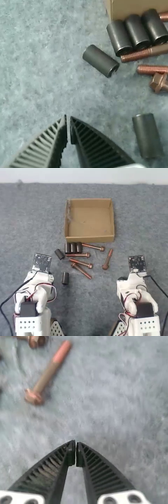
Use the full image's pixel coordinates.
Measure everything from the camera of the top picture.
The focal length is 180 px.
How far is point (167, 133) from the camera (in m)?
0.152
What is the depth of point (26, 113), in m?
0.172
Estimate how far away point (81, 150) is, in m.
0.097
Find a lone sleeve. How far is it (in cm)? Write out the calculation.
Position in the image: (148, 136)
Edge pixels: (136, 139), (158, 133)
Span in the image = √((158 − 136)² + (139 − 133)²) = 23 px
Physical span ≈ 1.7 cm
Distance = focal length × physical span / span in the image = 180 × 1.7 / 23 = 13.3 cm
